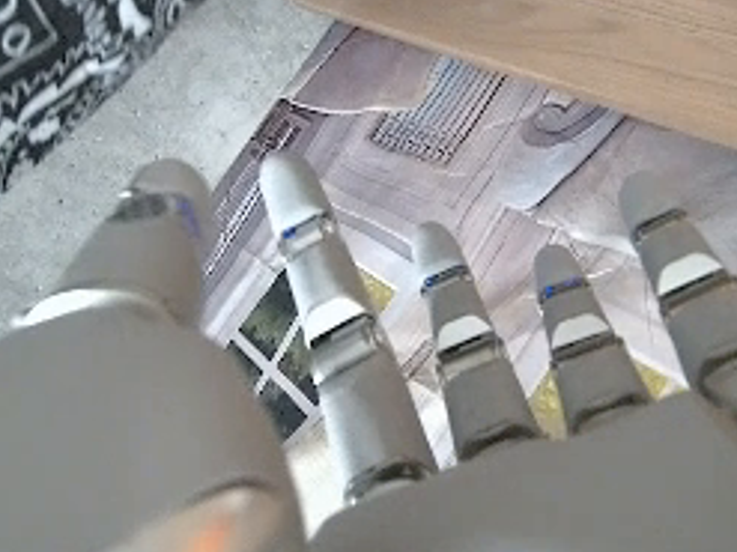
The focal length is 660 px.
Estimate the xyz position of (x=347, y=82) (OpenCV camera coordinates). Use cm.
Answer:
(-2.3, -21.6, 80.8)

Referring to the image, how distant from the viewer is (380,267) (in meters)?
0.638

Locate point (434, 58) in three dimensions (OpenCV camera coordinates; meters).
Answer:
(0.076, -0.227, 0.748)

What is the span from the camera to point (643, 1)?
40.8 cm

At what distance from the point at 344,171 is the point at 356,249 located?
0.119 metres

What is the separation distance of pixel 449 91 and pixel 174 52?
0.396 metres

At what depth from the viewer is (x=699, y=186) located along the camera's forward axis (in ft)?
1.541

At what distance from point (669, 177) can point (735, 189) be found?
0.165 feet

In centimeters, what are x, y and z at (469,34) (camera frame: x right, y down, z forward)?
(9.7, -20.9, 61.8)

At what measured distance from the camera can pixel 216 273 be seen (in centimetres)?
80.5

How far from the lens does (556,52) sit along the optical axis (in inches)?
20.83

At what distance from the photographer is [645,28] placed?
1.399ft

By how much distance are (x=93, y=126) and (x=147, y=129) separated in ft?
0.219

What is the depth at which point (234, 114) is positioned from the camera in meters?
0.966

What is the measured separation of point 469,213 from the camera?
1.975 feet

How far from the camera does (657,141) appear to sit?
0.514 meters
